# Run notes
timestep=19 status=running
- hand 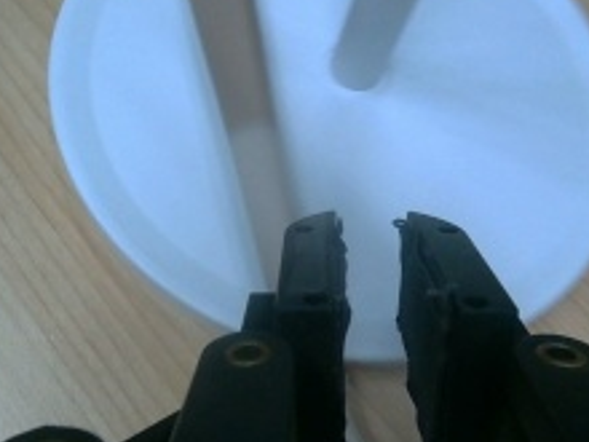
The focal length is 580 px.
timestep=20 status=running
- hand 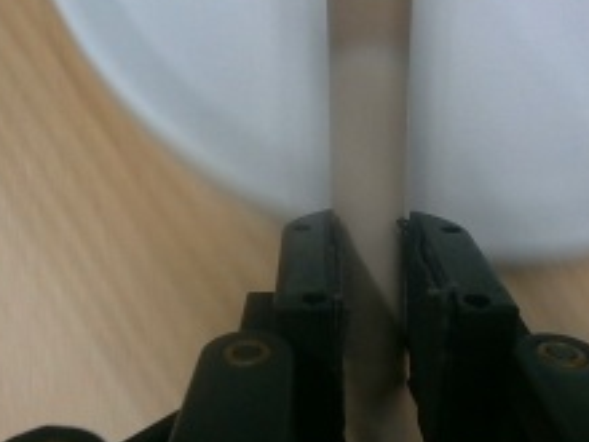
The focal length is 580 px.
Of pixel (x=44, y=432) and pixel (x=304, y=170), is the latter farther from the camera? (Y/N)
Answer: Y
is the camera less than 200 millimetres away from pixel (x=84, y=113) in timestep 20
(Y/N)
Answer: Y
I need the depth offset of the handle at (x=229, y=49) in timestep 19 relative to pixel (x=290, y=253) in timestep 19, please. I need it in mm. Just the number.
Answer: 117
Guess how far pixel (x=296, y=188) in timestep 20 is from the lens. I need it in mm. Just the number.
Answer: 119
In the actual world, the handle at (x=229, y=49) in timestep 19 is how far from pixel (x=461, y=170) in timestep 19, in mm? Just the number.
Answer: 93
